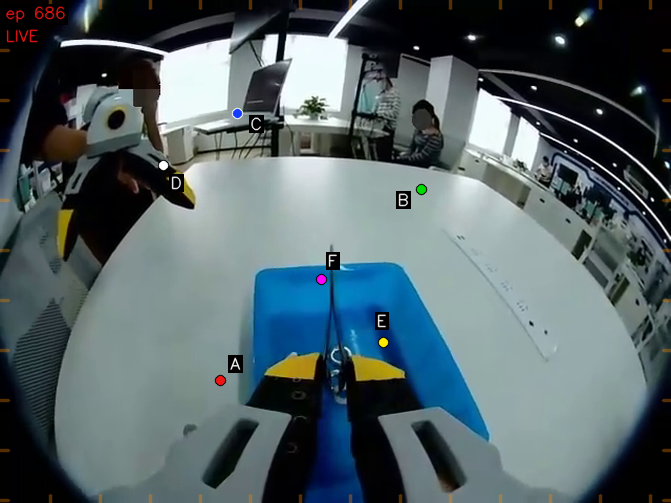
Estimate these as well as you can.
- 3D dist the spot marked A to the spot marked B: 591 mm.
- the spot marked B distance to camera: 547 mm.
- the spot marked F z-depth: 177 mm.
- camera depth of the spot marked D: 176 mm.
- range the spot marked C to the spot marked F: 4583 mm.
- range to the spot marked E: 181 mm.
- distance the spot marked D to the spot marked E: 295 mm.
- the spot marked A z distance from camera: 135 mm.
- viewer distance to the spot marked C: 3311 mm.
